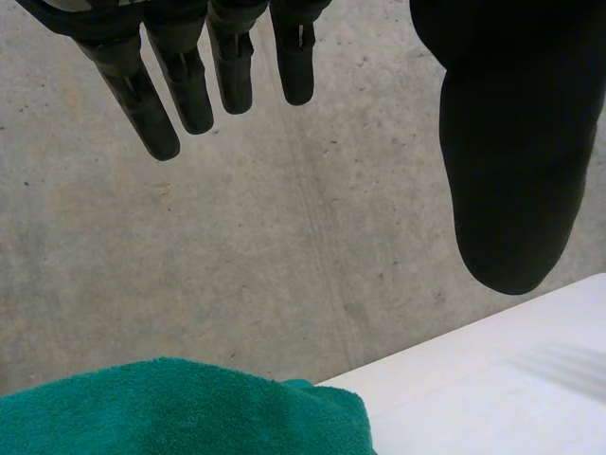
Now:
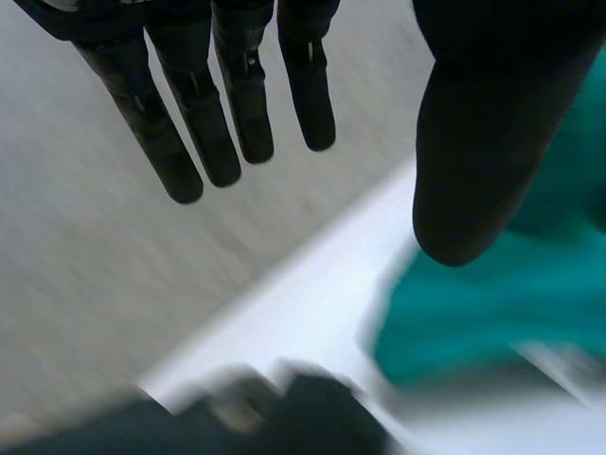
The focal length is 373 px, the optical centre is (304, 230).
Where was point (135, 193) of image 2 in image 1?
[288, 238]
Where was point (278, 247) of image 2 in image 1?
[399, 330]
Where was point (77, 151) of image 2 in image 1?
[254, 188]
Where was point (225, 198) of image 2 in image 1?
[364, 266]
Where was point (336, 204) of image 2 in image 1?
[471, 305]
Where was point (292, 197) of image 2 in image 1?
[427, 284]
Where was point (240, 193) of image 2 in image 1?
[379, 265]
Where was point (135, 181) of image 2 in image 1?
[291, 227]
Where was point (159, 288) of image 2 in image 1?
[278, 331]
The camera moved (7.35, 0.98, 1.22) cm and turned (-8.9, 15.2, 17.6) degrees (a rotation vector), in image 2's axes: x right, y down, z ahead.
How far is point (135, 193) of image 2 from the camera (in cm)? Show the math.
In image 1: (288, 238)
Lens distortion: small
Corrected for the turn = (288, 238) rotated by (8.9, -15.2, -17.6) degrees = (180, 200)
Shift in x = 180 - 135 = 45 px
Pixels from centre = 180 - 304 = -124 px
Depth = (focal length × move right - pixels from centre × move ahead) / shift = (373 × 7.35 - (-124) × 1.22) / 45 = (2741.55 - (-151.28)) / 45 = 2892.83 / 45 = 64.3 cm
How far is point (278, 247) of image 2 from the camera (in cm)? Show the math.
In image 1: (399, 330)
Lens distortion: small
Corrected for the turn = (399, 330) rotated by (8.9, -15.2, -17.6) degrees = (314, 251)
Shift in x = 314 - 278 = 36 px
Pixels from centre = 314 - 304 = 10 px
Depth = (focal length × move right - pixels from centre × move ahead) / shift = (373 × 7.35 - 10 × 1.22) / 36 = (2741.55 - 12.2) / 36 = 2729.35 / 36 = 75.8 cm
